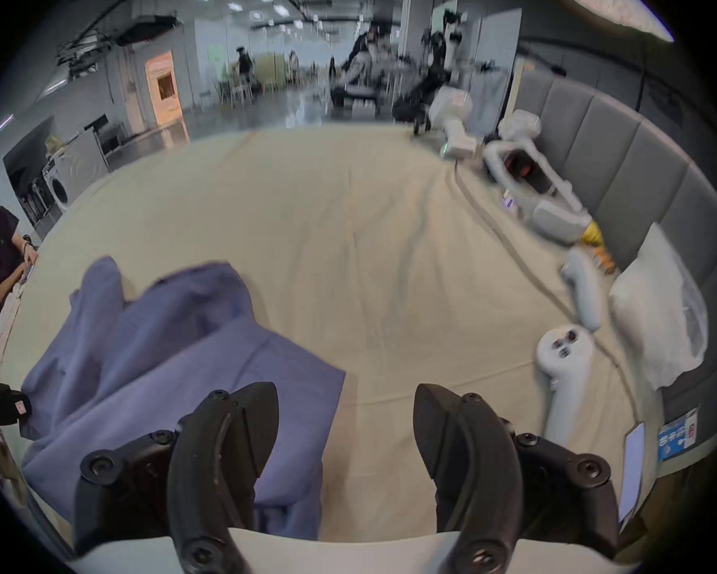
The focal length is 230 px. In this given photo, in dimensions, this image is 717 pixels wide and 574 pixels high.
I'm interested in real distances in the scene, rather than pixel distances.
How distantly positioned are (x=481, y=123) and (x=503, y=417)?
2.78 metres

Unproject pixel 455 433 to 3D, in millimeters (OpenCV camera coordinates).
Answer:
(35, 52, 66)

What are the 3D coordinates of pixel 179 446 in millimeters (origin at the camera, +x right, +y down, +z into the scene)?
(-54, 49, 44)

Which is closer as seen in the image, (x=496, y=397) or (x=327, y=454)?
(x=327, y=454)

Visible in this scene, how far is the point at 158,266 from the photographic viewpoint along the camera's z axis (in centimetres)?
22.2

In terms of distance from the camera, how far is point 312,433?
0.462 feet

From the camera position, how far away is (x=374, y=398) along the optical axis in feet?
0.55

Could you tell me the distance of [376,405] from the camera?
0.535ft

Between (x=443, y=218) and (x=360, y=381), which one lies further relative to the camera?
(x=443, y=218)

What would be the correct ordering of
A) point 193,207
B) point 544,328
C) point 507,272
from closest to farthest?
point 544,328, point 507,272, point 193,207

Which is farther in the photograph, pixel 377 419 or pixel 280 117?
pixel 280 117

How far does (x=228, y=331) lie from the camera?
186mm

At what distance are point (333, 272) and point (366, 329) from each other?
71mm

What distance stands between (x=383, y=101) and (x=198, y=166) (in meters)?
3.41

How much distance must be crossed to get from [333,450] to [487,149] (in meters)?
0.57

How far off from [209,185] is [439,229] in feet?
1.33

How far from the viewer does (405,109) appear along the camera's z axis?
1716 mm

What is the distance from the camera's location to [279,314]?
0.666 feet

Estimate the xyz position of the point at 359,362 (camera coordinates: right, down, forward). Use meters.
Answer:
(0.001, 0.063, 0.183)

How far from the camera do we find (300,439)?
13.7 cm

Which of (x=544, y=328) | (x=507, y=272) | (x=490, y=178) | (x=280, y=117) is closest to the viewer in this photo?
(x=544, y=328)

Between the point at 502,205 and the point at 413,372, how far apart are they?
358 millimetres

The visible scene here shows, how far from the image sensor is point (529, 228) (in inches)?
12.65
